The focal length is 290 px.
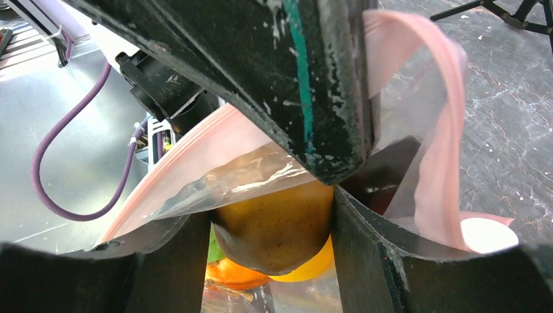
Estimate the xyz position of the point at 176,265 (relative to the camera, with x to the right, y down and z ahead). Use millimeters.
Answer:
(-29, 32, 83)

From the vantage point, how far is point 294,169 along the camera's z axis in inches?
3.49

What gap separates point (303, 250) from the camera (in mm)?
124

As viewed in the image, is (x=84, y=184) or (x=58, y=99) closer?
(x=84, y=184)

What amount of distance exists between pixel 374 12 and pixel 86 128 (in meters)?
0.53

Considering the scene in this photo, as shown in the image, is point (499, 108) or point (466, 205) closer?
point (466, 205)

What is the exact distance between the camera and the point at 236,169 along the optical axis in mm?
89

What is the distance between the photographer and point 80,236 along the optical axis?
0.38 metres

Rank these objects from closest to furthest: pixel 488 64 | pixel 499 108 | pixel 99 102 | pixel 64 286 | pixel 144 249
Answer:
pixel 64 286
pixel 144 249
pixel 499 108
pixel 488 64
pixel 99 102

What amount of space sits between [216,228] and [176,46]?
0.09 m

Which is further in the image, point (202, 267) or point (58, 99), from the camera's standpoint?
point (58, 99)

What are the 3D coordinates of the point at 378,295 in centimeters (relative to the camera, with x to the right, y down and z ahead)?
(2.6, 3.6, 7.4)

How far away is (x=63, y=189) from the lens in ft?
1.37

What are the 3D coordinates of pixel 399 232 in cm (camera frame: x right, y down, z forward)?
(3.7, 2.3, 8.6)

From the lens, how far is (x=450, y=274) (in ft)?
0.15

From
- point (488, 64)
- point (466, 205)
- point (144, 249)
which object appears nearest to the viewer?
point (144, 249)

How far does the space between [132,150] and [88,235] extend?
12.7 centimetres

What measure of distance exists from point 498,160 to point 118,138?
0.52m

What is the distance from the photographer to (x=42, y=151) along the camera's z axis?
274 millimetres

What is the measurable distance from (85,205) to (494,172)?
0.52 m

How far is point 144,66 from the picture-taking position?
29.0cm

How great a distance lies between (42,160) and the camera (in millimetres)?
452

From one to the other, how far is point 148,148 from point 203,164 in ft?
1.24
